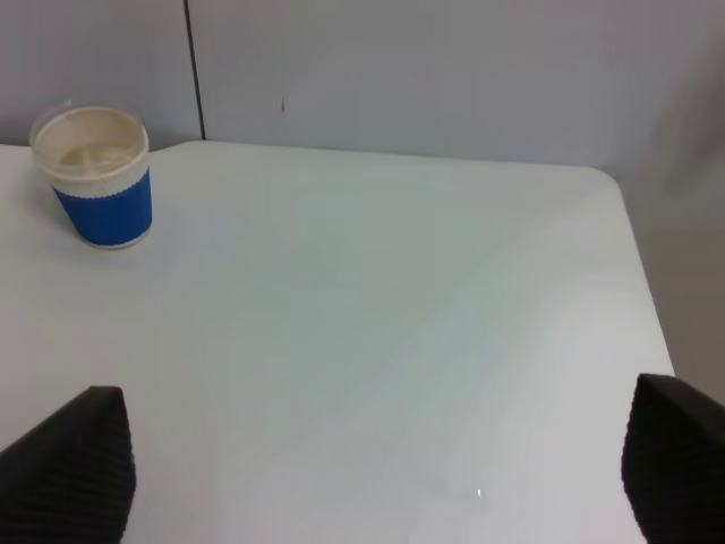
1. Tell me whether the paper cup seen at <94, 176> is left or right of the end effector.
left
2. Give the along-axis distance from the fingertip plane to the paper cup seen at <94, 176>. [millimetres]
359
